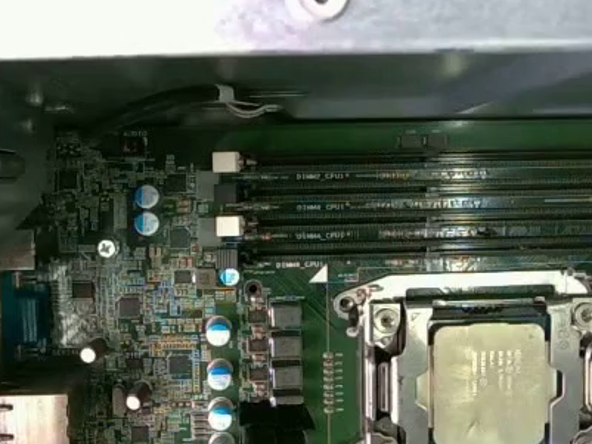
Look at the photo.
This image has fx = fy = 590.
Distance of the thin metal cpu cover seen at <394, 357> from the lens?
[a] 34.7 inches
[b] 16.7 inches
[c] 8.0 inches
c
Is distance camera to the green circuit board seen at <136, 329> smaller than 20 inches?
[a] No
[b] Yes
b
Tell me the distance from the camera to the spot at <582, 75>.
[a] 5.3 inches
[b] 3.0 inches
a
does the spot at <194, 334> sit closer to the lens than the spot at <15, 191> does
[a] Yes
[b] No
b
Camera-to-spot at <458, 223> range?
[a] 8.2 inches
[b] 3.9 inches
a
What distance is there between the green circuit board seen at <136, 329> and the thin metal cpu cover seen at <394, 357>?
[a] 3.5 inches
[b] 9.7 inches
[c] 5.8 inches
a
